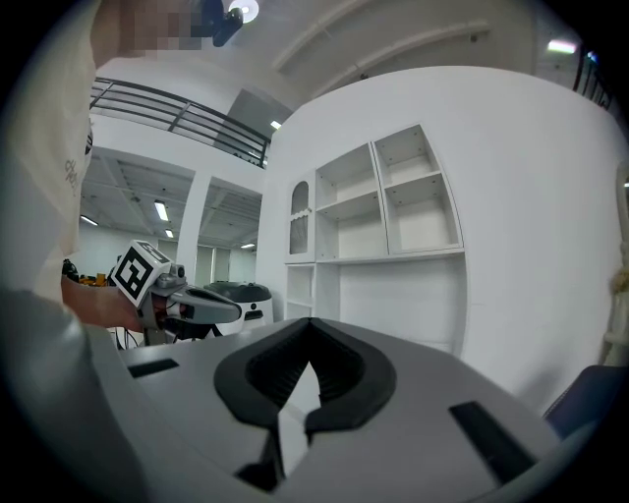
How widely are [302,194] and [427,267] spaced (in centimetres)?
91.1

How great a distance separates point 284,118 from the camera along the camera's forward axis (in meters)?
3.684

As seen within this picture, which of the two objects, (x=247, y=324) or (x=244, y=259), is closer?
(x=247, y=324)

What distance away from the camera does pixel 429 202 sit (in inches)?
26.50

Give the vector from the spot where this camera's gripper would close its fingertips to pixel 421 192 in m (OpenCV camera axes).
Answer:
(0.537, -0.321, 0.510)

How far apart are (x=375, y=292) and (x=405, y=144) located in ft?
2.883

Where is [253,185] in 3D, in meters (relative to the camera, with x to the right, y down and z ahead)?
(-0.933, -0.946, 2.116)

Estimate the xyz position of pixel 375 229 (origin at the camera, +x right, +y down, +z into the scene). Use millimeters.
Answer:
(390, -106, 885)

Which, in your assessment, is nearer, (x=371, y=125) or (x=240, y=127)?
(x=371, y=125)

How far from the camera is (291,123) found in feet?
6.739

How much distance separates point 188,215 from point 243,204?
146.4 cm

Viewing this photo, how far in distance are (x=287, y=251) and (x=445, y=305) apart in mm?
1001

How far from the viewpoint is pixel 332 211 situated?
0.936 m

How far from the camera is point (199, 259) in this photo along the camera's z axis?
587.2 cm

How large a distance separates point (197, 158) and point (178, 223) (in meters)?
3.063

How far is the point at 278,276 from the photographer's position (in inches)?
60.81

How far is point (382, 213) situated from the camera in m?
0.628

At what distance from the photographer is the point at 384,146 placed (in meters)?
0.711

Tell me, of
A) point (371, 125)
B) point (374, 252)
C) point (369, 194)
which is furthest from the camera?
point (371, 125)

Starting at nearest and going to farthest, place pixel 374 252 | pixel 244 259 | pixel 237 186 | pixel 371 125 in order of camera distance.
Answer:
pixel 374 252
pixel 371 125
pixel 237 186
pixel 244 259

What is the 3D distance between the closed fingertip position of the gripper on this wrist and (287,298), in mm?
973

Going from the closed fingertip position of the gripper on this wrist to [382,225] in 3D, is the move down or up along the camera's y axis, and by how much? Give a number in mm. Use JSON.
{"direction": "up", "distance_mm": 146}

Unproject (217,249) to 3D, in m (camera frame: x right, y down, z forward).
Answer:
(-4.628, 0.134, 6.477)

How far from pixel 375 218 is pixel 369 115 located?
97.4cm

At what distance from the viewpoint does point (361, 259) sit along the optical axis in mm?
678

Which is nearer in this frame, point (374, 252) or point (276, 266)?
point (374, 252)

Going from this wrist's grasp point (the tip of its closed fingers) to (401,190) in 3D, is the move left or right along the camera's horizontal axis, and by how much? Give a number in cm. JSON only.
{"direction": "right", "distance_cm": 42.9}
